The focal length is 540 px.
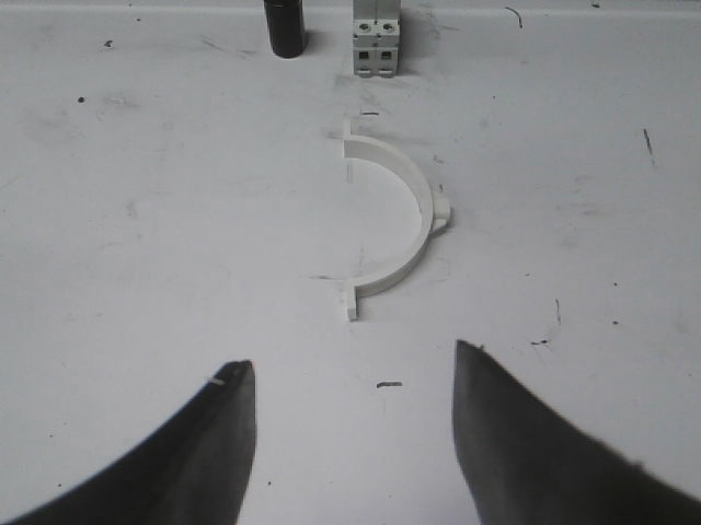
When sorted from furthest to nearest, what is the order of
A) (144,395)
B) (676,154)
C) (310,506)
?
(676,154), (144,395), (310,506)

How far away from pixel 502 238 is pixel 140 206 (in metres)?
0.258

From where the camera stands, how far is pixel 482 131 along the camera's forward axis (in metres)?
0.417

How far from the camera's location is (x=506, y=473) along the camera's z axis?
0.086m

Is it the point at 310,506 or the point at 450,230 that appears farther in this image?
the point at 450,230

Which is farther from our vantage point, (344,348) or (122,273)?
(122,273)

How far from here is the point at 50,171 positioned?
407 mm

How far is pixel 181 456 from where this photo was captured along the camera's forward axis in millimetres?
77

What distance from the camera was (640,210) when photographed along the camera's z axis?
1.252 ft

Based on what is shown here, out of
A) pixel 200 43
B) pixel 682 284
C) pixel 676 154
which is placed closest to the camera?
pixel 682 284

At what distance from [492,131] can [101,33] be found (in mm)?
346

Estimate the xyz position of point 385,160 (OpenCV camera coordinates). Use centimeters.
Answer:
(2.8, -6.7, 40.0)

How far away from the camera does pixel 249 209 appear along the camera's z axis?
0.390 metres

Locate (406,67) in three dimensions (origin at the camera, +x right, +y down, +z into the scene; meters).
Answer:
(0.050, -0.152, 0.450)

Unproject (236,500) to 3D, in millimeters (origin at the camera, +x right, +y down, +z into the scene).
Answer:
(-20, 46, 99)

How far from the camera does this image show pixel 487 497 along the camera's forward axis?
9.7cm

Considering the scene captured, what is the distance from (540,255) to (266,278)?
186 millimetres

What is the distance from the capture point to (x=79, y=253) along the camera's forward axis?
1.229 feet

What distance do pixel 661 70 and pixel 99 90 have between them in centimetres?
45.8

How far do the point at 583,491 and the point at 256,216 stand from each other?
33.9cm

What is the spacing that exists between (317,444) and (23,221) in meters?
0.261

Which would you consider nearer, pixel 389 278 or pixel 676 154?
pixel 389 278

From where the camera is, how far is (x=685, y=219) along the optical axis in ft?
1.238
